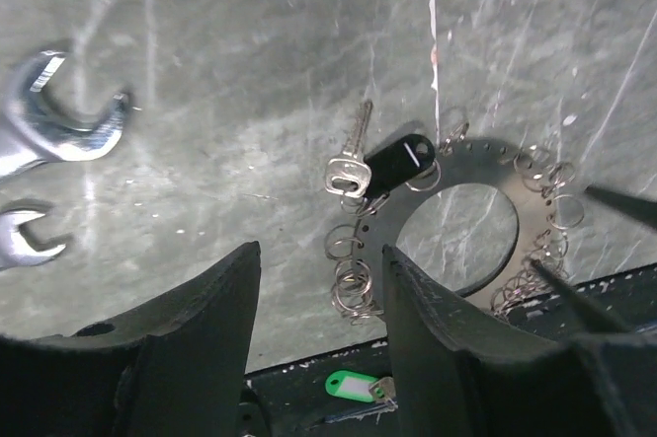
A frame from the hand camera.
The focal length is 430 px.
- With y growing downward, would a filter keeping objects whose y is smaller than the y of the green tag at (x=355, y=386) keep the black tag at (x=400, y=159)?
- Yes
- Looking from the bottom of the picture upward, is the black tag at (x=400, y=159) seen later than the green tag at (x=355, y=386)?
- Yes
